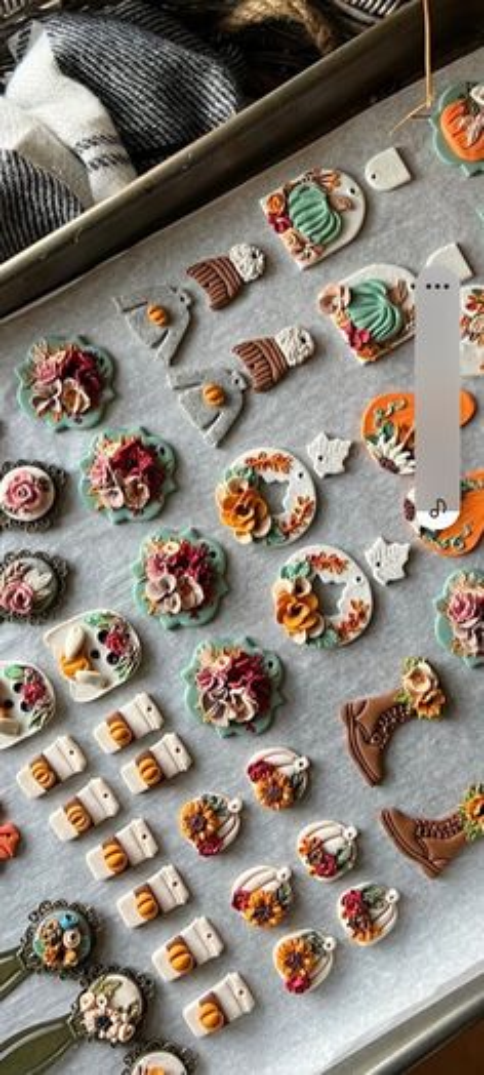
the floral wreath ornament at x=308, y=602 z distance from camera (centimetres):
76.5
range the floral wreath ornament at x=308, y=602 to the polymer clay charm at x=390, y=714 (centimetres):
4.9
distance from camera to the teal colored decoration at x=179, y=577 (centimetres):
76.0
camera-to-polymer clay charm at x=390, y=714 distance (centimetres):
76.2
